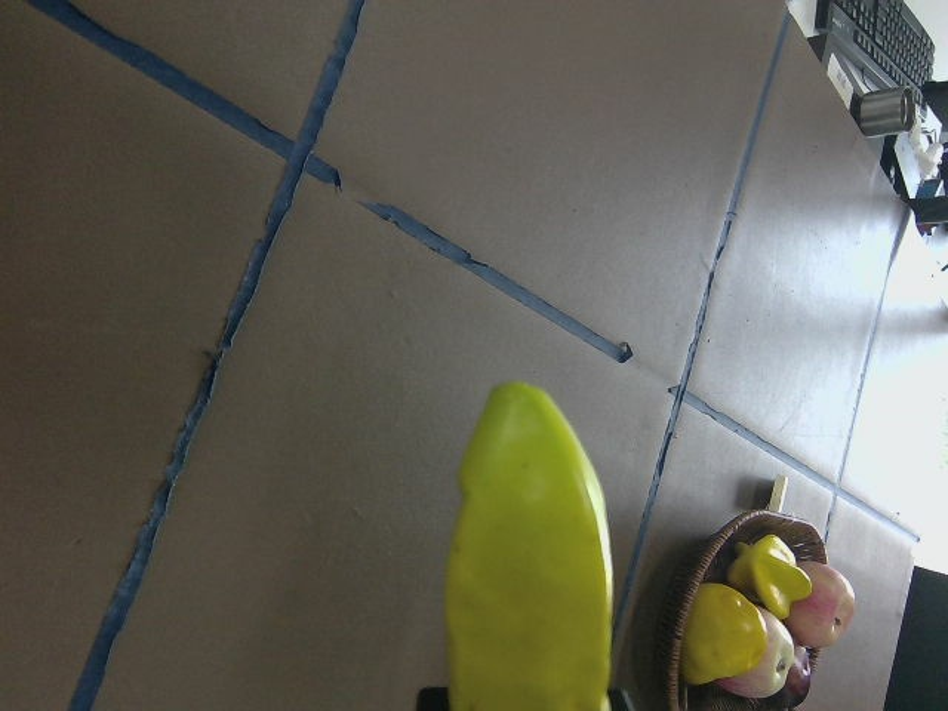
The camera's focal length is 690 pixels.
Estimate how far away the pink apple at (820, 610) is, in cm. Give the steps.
Real size ≈ 8.1 cm
Edges: (812, 646), (831, 567)
Size in the image = √((831 - 812)² + (646 - 567)²) = 81 px
Distance = focal length · real size / size in the image = 690 · 8.1 / 81 = 69.0 cm
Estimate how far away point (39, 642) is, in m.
0.29
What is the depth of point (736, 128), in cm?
63.0
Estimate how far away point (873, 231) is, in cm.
87.4
